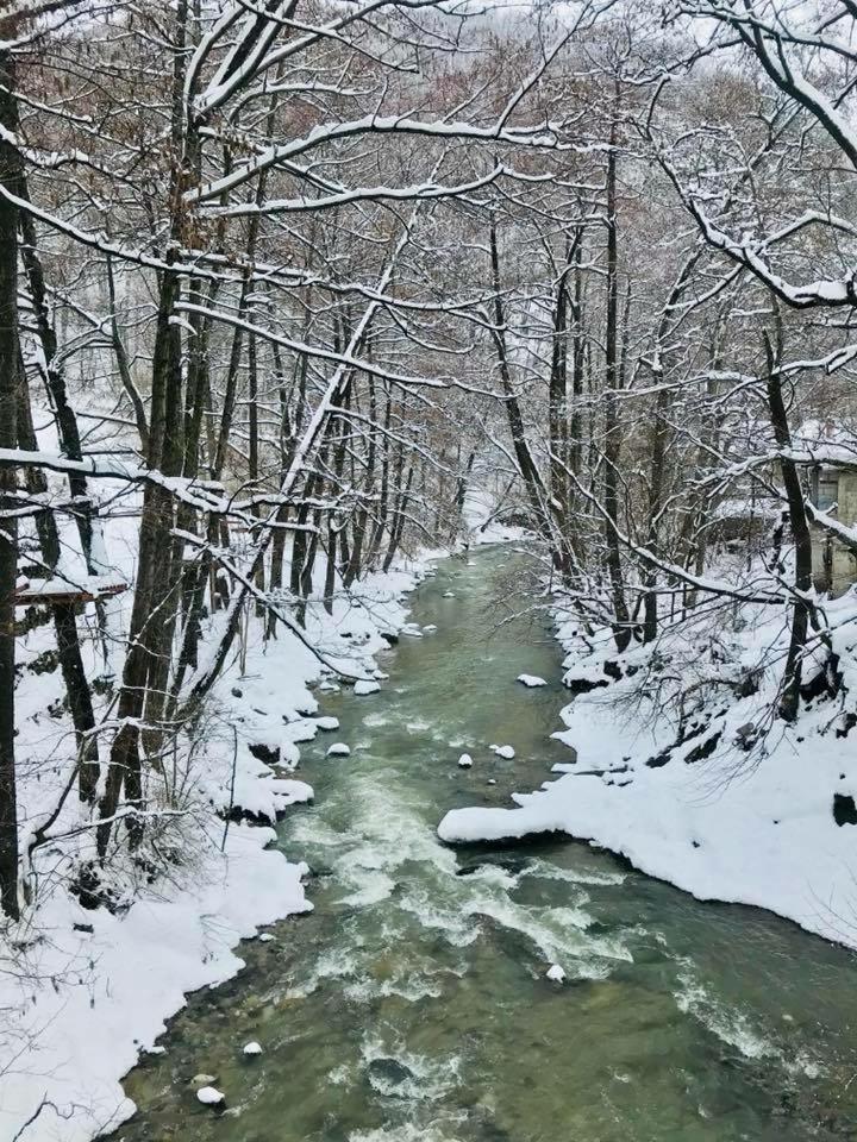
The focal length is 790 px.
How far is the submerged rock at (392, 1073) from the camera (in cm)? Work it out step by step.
Endpoints: (370, 1062), (411, 1077)
Actual span ~ 34.2 cm
Apparent span = sqrt((411 - 370)**2 + (1077 - 1062)**2) = 44 px
Distance = focal length * actual span / apparent span = 790 * 34.2 / 44 = 614.0 cm
